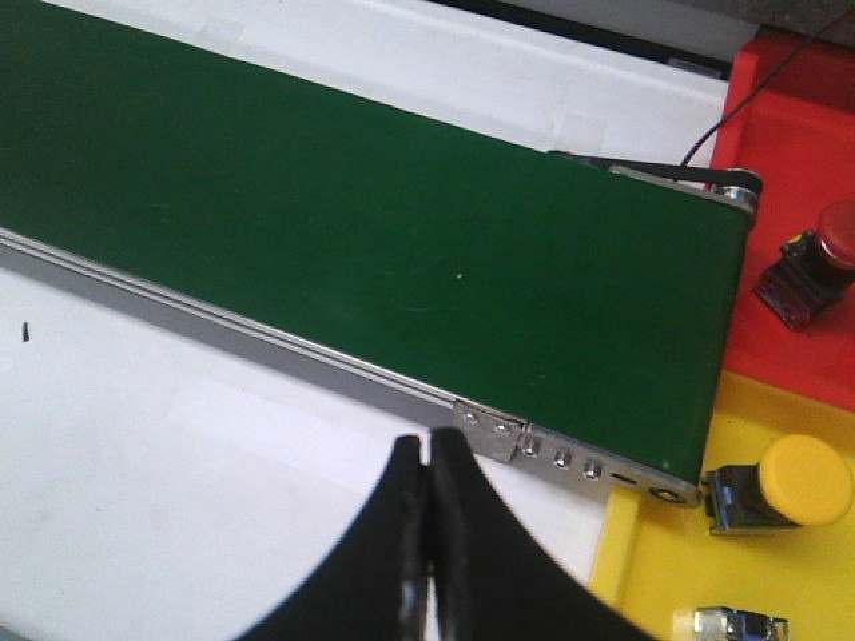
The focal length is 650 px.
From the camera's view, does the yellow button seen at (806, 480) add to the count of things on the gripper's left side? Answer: no
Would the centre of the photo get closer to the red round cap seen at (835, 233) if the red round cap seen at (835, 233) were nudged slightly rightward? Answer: no
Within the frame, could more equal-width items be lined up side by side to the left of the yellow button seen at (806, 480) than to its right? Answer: yes
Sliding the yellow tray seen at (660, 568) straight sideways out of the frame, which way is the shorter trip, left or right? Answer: right
